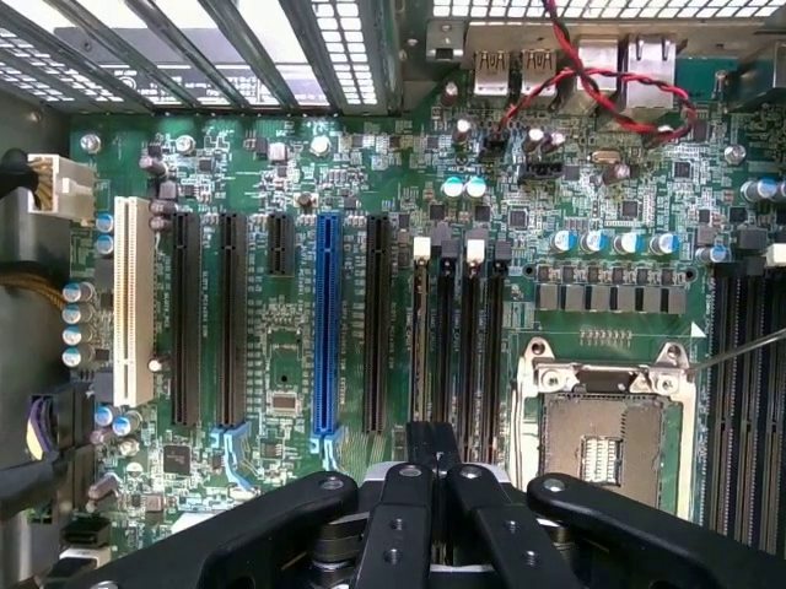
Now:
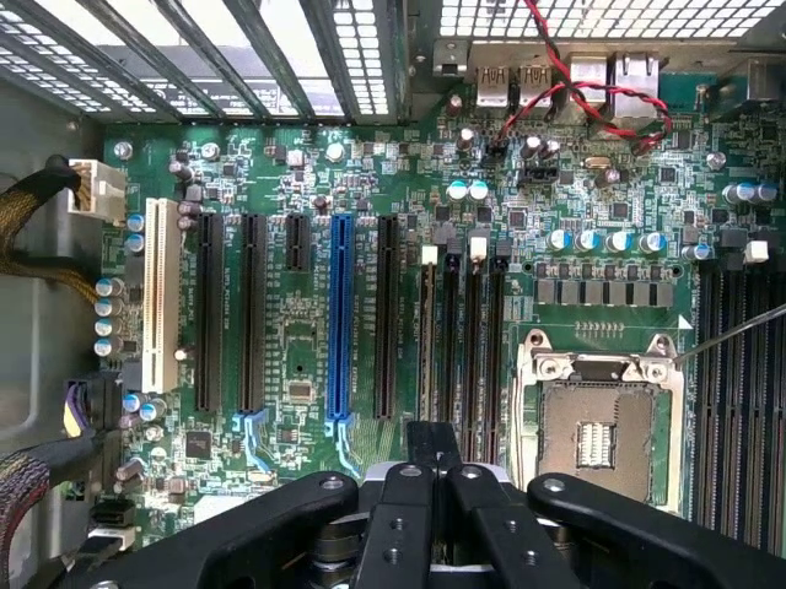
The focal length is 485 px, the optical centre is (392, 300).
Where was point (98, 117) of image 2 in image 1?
[61, 107]
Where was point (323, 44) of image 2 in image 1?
[299, 25]
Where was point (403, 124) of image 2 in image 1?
[394, 115]
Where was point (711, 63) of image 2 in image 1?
[733, 46]
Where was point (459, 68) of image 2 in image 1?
[455, 52]
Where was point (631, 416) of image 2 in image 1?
[639, 430]
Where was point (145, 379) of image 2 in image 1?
[117, 392]
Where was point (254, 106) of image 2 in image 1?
[231, 95]
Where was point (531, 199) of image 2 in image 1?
[533, 196]
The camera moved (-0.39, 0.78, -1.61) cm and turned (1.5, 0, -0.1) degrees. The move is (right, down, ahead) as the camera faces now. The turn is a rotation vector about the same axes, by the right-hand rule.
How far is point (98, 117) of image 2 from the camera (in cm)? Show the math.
Same point in image 1: (61, 107)
Lens distortion: small
Without the rotation = (61, 107) rotated by (-1.5, 0, 0.1) degrees = (65, 121)
Shift in x = 65 - 98 = -33 px
Pixels from centre = 65 - 392 = -327 px
Depth = (focal length * move right - pixels from centre * move ahead) / shift = (485 * (-0.39) - (-327) * (-1.61)) / (-33) = (-189.15 - 526.47) / (-33) = -715.62 / (-33) = 21.7 cm
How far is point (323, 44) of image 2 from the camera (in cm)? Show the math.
Same point in image 1: (299, 25)
Lens distortion: small
Without the rotation = (299, 25) rotated by (-1.5, 0, 0.1) degrees = (301, 41)
Shift in x = 301 - 323 = -22 px
Pixels from centre = 301 - 392 = -91 px
Depth = (focal length * move right - pixels from centre * move ahead) / shift = (485 * (-0.39) - (-91) * (-1.61)) / (-22) = (-189.15 - 146.51) / (-22) = -335.66 / (-22) = 15.3 cm
